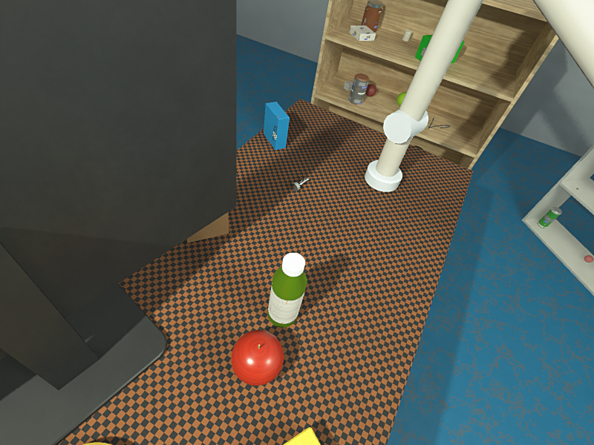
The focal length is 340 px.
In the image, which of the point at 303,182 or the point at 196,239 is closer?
the point at 196,239

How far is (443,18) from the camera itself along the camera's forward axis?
1.814ft

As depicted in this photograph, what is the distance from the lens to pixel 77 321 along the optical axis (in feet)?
1.672

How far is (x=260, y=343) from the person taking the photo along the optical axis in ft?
1.532

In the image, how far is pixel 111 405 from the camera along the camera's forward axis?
45.4cm

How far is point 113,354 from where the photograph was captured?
0.487 metres

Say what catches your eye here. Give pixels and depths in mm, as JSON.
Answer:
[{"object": "bottle", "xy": [287, 291], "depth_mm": 473}, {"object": "box", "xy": [275, 125], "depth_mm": 814}]

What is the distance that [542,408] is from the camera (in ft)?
4.319

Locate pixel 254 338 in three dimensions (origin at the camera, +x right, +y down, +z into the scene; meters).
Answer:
(-0.059, 0.160, 0.471)

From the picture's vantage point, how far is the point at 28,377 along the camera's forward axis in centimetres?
45.3

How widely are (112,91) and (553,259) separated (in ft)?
7.233

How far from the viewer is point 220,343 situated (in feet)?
1.726

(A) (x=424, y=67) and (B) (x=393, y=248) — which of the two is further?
(B) (x=393, y=248)

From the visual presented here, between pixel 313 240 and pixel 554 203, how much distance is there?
192.9cm

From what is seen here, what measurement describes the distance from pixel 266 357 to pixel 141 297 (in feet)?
0.797

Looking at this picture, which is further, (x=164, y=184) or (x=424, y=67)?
(x=424, y=67)

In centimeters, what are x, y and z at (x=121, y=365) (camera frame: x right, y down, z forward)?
(-24.6, 20.0, 47.9)

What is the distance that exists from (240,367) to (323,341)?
0.151m
